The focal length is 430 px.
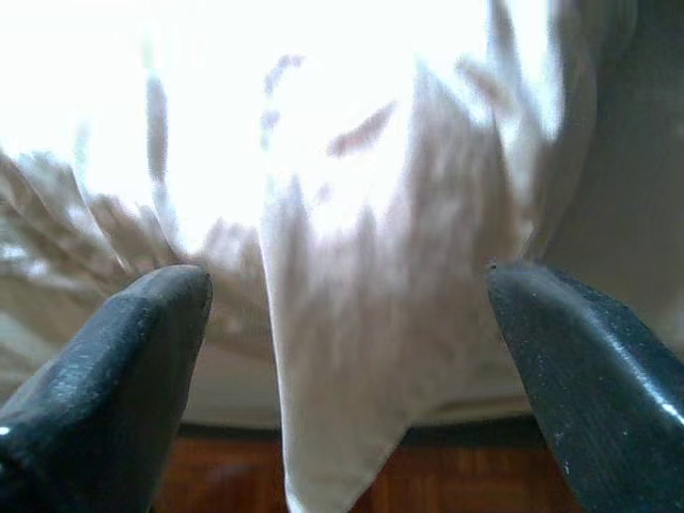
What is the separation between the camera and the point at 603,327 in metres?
0.07

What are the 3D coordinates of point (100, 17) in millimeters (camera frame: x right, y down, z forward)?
(-127, -124, 222)

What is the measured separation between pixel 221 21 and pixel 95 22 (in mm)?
76

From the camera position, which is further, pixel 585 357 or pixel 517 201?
pixel 517 201

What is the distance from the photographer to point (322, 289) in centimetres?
16.6

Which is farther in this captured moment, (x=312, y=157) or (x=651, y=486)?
(x=312, y=157)

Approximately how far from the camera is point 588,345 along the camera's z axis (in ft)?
0.22

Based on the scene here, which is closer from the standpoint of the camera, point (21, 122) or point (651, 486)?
point (651, 486)

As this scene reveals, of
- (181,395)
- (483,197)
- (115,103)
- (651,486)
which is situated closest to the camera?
(651,486)

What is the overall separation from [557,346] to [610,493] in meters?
0.02

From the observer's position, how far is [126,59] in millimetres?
213

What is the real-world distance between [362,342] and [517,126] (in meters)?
0.10

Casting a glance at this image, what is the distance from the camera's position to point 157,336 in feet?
0.23

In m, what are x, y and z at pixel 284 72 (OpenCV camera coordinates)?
(-0.025, -0.078, 0.183)

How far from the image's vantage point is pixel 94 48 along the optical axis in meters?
0.22

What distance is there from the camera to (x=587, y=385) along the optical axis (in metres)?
0.07

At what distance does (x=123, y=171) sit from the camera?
200 mm

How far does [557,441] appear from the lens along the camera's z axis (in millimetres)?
75

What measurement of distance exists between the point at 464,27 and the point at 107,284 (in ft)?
0.81

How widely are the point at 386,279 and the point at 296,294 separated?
0.116ft

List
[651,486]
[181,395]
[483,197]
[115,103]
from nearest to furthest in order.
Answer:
1. [651,486]
2. [181,395]
3. [483,197]
4. [115,103]

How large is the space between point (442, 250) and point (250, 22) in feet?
0.45

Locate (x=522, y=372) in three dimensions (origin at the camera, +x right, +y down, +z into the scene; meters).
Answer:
(0.038, 0.025, 0.089)
